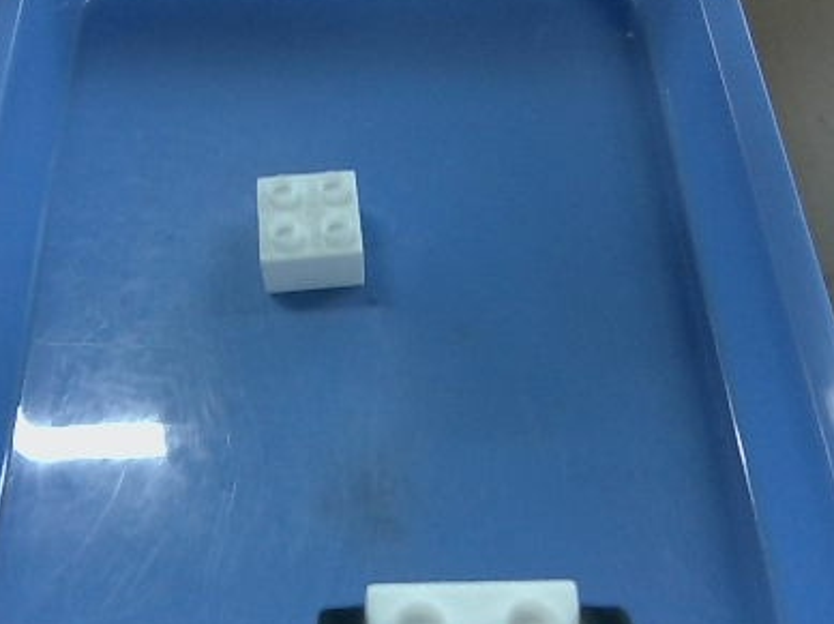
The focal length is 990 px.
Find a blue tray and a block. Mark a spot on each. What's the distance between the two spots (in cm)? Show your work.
Blue tray: at (144, 462), depth ≈ 28.8 cm
Block: at (305, 213), depth ≈ 30.8 cm
Gap in the image plane ≈ 8.6 cm
Depth gap = 30.8 - 28.8 = 2.0 cm
Distance = √(gap in the image plane² + depth gap²) = √(8.6² + 2.0²) = 8.8 cm
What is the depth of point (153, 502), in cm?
28.1
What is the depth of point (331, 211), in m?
0.31
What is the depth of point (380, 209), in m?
0.33
